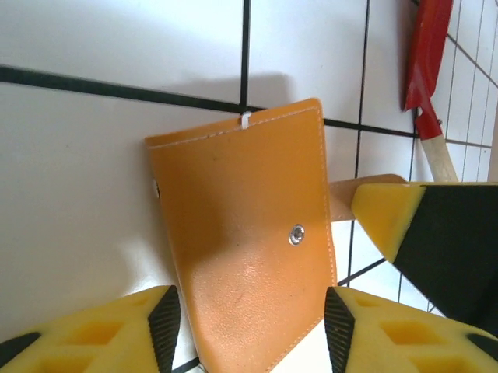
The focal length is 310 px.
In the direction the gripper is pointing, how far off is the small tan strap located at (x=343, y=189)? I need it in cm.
7.5 cm
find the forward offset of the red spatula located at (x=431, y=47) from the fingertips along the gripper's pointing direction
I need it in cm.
19.3 cm
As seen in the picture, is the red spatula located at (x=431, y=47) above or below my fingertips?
above
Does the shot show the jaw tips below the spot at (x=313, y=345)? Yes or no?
no
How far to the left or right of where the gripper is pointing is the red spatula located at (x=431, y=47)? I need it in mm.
right by 140 mm
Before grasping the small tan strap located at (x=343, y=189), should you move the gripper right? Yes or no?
yes
